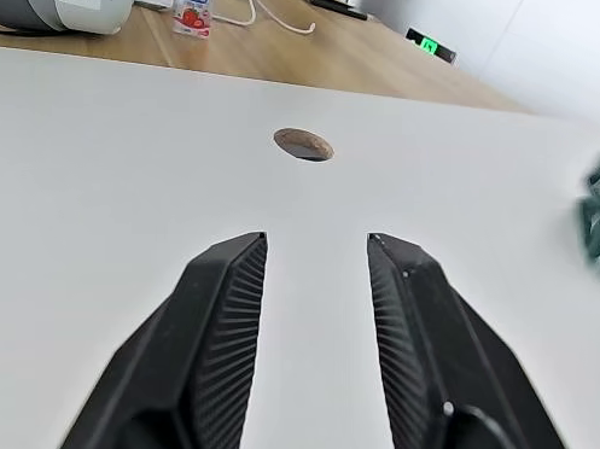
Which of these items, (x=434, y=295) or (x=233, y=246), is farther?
(x=233, y=246)

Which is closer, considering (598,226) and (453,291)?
(453,291)

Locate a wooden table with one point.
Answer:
[337,41]

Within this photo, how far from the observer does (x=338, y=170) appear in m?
0.271

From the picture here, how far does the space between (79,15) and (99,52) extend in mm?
28

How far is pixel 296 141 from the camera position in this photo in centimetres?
28.7

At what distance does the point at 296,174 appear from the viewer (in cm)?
25.1

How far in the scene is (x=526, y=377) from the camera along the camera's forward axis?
0.183 ft

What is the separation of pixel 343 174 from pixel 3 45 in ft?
0.851

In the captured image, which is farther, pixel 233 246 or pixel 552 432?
pixel 233 246

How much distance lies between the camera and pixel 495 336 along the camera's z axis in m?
0.058

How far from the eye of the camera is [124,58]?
315 millimetres

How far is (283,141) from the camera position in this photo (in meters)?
0.280

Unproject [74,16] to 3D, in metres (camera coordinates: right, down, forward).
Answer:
(-0.173, -0.160, 0.294)

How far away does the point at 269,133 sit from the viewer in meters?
0.284

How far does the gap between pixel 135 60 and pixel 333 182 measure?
0.202 metres

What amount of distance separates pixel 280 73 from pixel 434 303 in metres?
0.389

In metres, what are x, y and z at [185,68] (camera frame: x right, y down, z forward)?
(-0.102, -0.140, 0.337)
